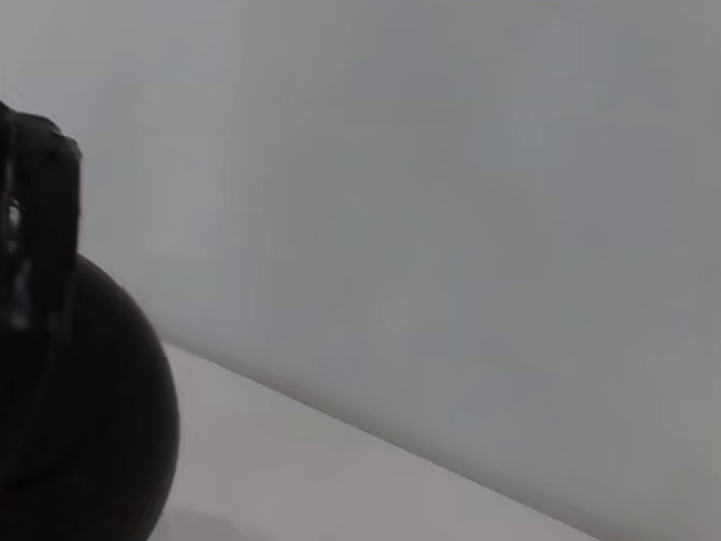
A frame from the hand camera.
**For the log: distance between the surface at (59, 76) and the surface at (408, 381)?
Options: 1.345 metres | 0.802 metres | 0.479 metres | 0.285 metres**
0.285 metres

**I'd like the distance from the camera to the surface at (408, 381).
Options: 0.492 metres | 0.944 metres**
0.492 metres

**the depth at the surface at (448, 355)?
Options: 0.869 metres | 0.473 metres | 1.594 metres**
0.473 metres

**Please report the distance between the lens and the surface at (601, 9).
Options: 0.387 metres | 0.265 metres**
0.387 metres

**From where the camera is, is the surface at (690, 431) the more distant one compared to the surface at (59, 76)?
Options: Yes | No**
No

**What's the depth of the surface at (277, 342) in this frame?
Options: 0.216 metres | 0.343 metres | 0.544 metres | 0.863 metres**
0.544 metres

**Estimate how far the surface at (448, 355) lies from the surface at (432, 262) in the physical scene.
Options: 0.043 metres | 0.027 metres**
0.043 metres

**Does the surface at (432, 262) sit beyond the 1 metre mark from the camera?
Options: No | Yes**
No

